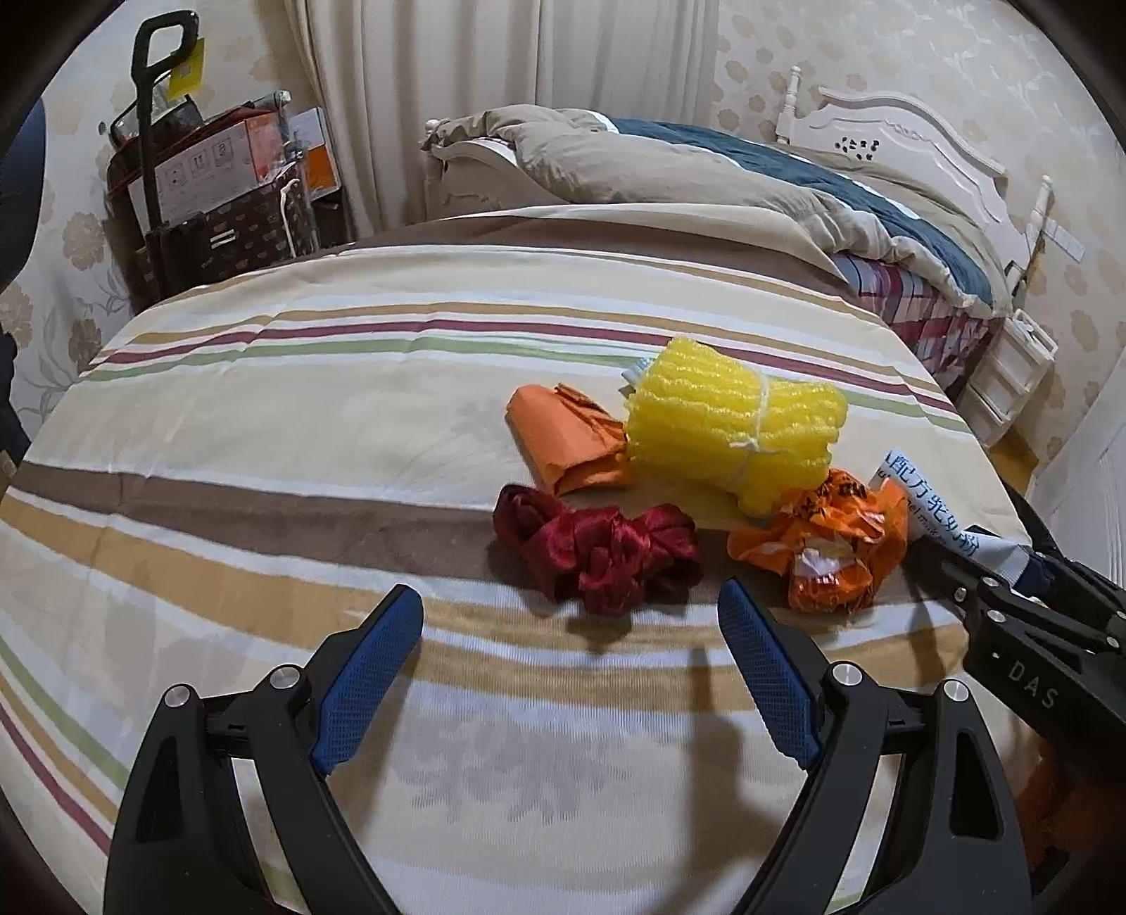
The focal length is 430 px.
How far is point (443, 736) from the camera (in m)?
0.101
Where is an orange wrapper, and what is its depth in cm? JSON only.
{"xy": [572, 443], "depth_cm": 15.2}
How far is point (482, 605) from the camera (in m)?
0.128
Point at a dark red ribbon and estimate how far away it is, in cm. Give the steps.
Position in the image: (607, 557)
Edge pixels: (501, 542), (700, 568)
Size in the image = √((700 − 501)² + (568 − 542)²) = 201 px
True size ≈ 6.1 cm
Depth = focal length × true size ÷ size in the image = 430 × 6.1 ÷ 201 = 13.0 cm
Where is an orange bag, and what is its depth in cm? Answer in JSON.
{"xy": [838, 538], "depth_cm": 11.1}
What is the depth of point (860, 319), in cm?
28.1
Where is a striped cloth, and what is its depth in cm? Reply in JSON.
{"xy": [287, 443], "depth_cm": 16.6}
